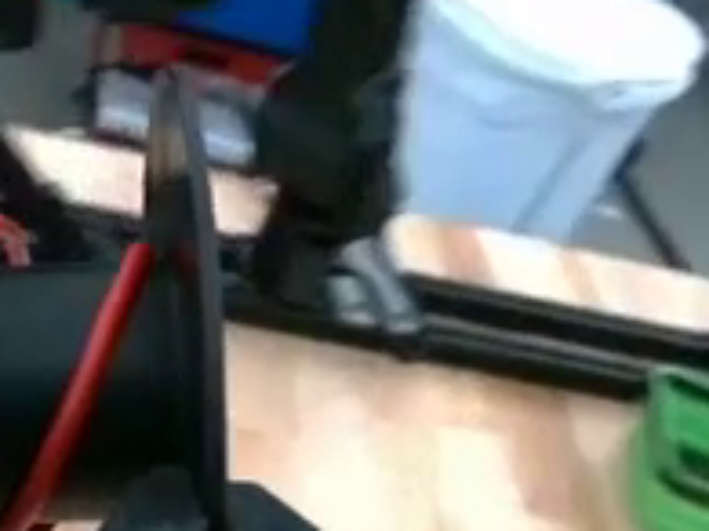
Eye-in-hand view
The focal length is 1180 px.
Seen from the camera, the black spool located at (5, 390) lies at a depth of 12.1 cm.
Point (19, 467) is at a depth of 12.2 cm.
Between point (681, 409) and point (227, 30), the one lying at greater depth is point (227, 30).
